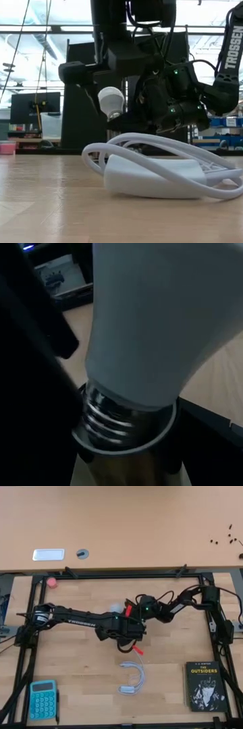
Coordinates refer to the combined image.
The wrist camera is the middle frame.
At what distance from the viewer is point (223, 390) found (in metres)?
0.18

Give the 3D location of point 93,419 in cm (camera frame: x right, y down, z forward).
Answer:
(-1.0, 1.9, 7.5)

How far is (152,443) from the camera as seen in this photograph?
73 millimetres

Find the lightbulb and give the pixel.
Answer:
[172, 317]

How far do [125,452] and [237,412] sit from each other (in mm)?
117

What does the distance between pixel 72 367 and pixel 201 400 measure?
0.532 feet

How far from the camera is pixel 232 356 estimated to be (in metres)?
0.20

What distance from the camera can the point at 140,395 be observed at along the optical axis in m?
0.07

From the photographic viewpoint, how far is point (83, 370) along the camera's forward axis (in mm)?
264

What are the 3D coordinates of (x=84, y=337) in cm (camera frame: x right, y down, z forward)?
(-5.9, -4.1, 33.7)

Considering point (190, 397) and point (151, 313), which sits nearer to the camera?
point (151, 313)

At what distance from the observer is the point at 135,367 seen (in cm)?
6.2

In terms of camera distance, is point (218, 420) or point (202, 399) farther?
point (202, 399)

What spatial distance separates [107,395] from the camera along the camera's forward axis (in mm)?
71

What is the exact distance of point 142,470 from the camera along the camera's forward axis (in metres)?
0.08

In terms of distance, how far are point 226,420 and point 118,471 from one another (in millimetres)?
41

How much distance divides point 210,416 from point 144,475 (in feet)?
0.10

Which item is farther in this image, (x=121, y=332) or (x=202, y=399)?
(x=202, y=399)
